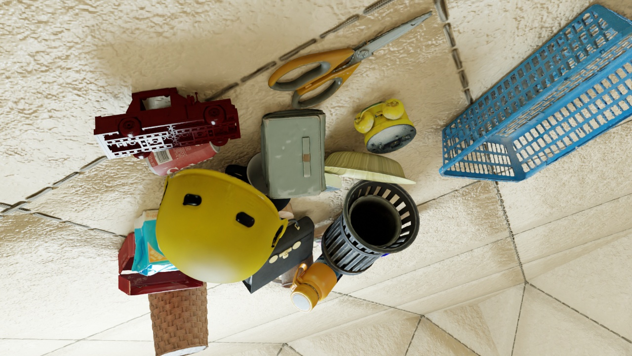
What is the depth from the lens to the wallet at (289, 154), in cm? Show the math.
Edges: (293, 109), (293, 198)
True span parallel to the image plane: about 13.3 cm
Span in pixels = 198 - 109 = 89 px
Focal length: about 450 px
Depth = focal length * true span / span in pixels = 450 * 13.3 / 89 = 67.2 cm
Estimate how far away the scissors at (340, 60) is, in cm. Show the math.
Edges: (274, 71), (428, 17)
True span parallel to the image plane: about 20.9 cm
Span in pixels = sqrt((428 - 274)^2 + (71 - 17)^2) = 163 px
Depth = focal length * true span / span in pixels = 450 * 20.9 / 163 = 57.7 cm
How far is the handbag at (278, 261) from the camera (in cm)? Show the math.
Edges: (310, 218), (250, 293)
True span parallel to the image plane: about 21.1 cm
Span in pixels = sqrt((310 - 250)^2 + (293 - 218)^2) = 96 px
Depth = focal length * true span / span in pixels = 450 * 21.1 / 96 = 98.9 cm
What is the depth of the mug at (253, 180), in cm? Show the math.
Edges: (228, 164), (286, 207)
True span parallel to the image plane: about 12.2 cm
Span in pixels = sqrt((286 - 228)^2 + (207 - 164)^2) = 72 px
Depth = focal length * true span / span in pixels = 450 * 12.2 / 72 = 76.2 cm
